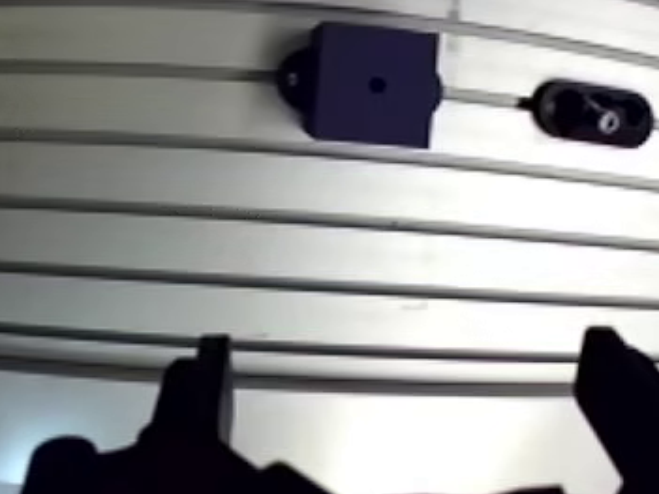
**depth of the blue block near (372, 83)
Report lengths in centimeters. No need to be exact.**
45 cm

**What is the distance between the camera and the slotted table near (239, 263)? Report lengths in centimeters. No need to be exact.**
53 cm

**Distance of the point at (275, 231) from the lens? Report lengths in centimeters. No need to be exact.**
53 cm

**Find the depth of the point at (0, 21). Report lengths in centimeters. No need to be exact.**
47 cm

